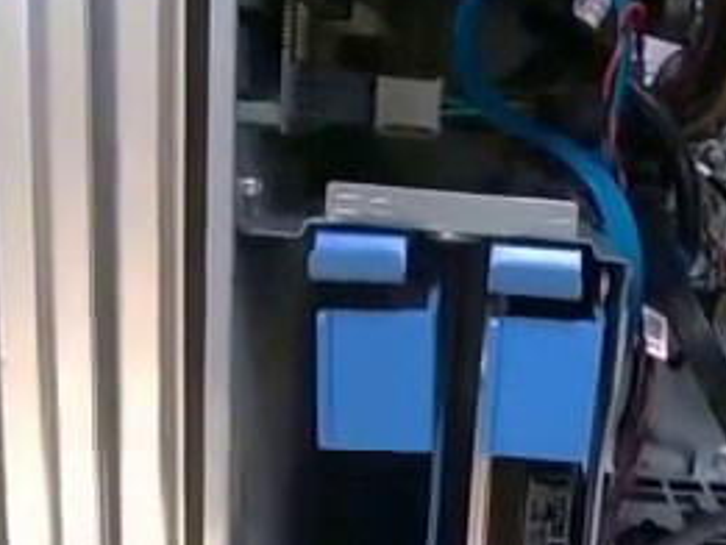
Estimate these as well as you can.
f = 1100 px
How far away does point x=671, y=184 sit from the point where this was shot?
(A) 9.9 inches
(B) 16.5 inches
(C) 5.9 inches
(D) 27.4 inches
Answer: (A)
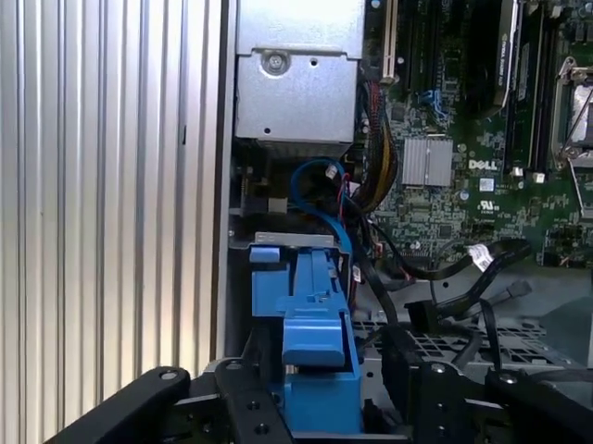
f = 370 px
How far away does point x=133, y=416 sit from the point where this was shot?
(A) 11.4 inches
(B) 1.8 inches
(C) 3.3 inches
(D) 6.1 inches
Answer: (C)
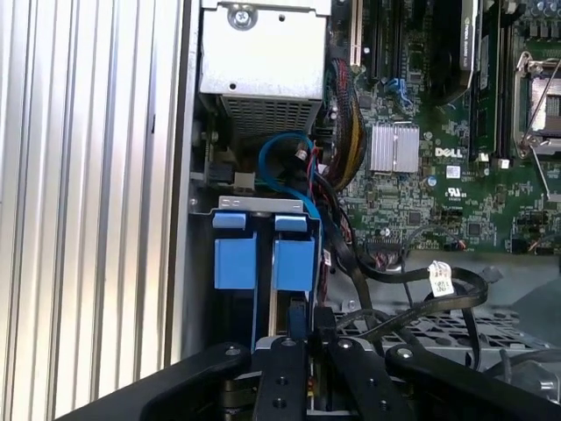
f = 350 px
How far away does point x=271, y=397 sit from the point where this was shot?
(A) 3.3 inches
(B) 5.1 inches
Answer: (A)
